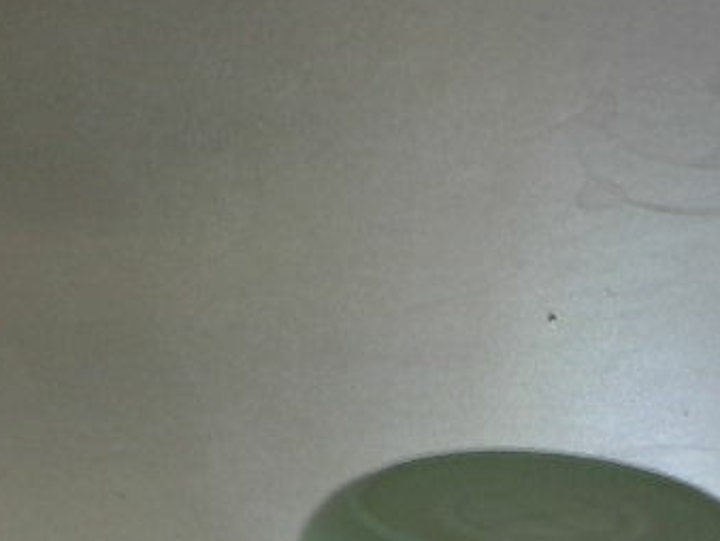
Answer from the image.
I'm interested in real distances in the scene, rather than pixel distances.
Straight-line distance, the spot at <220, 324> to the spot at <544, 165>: ten centimetres.
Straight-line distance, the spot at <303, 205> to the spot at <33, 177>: five centimetres.
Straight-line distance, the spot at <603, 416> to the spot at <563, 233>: ten centimetres.
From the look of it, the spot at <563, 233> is twenty-one centimetres from the camera.
